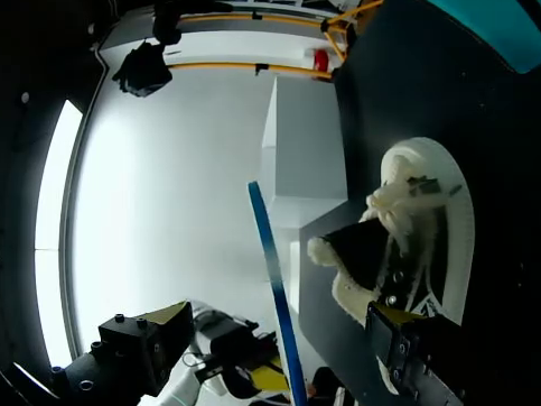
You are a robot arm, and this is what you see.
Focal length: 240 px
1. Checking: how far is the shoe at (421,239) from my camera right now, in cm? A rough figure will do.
~16cm
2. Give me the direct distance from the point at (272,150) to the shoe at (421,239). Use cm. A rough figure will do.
~69cm
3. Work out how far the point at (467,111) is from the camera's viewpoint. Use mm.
~152mm
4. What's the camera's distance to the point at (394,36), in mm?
~249mm
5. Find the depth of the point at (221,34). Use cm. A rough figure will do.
~172cm
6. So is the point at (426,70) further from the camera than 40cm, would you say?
no
